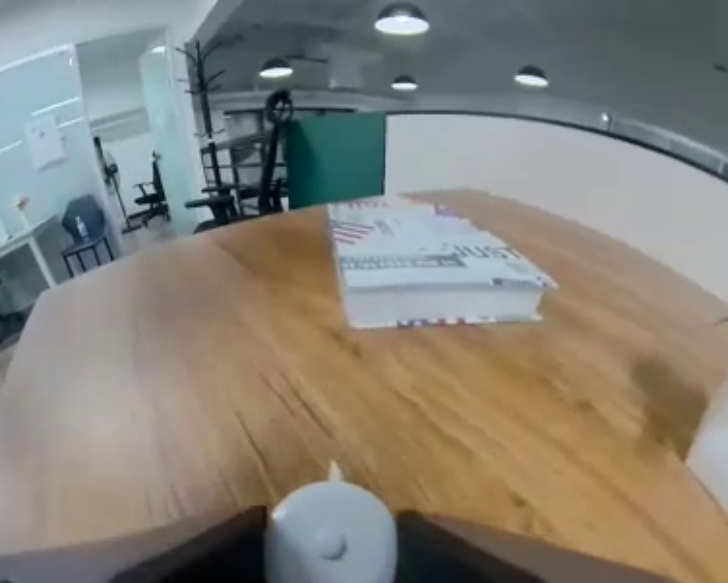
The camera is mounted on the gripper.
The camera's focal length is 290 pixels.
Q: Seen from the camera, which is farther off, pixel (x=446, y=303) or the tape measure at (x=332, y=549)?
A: pixel (x=446, y=303)
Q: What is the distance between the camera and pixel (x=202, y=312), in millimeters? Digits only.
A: 226
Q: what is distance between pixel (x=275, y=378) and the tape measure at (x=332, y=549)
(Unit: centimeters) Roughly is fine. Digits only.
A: 11
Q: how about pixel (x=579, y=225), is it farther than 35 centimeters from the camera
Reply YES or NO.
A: YES
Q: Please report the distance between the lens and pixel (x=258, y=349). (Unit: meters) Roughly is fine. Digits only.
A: 0.19
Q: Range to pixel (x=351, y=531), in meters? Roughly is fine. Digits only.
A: 0.08
